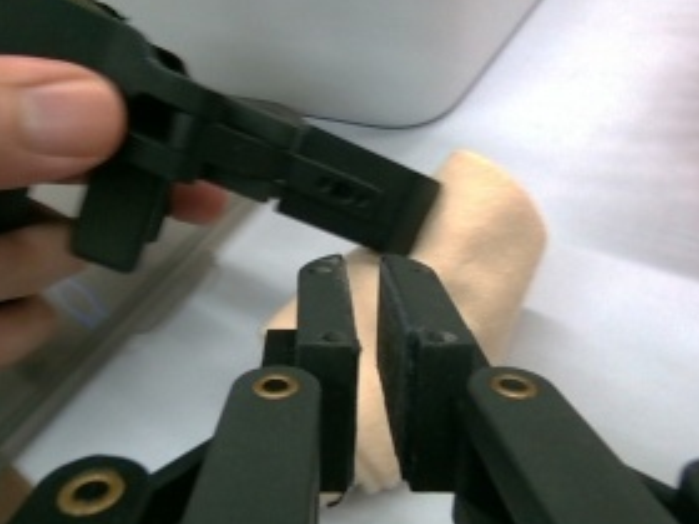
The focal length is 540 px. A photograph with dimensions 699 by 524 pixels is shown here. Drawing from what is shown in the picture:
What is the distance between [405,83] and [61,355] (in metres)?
0.174

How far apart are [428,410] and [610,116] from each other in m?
0.206

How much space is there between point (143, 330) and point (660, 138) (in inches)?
8.34

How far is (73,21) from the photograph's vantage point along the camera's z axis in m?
0.101

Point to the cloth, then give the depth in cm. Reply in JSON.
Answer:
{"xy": [488, 223], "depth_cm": 14.0}

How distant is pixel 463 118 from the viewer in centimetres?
25.3

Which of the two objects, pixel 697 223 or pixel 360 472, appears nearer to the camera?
pixel 360 472

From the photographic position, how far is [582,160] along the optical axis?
0.218 meters

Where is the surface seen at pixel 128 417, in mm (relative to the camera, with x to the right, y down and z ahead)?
(-72, 51, 171)

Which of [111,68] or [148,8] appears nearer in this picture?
[111,68]

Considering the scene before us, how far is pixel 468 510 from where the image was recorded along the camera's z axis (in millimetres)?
72

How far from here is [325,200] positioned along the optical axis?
13.4 centimetres

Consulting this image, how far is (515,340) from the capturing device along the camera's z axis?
16.7cm

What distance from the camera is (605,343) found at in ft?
0.530

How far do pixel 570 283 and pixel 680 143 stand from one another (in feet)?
0.280

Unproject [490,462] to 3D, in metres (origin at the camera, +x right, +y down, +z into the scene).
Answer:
(0.016, 0.023, 0.063)

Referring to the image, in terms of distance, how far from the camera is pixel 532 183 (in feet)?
0.704

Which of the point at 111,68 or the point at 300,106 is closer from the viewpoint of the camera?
the point at 111,68
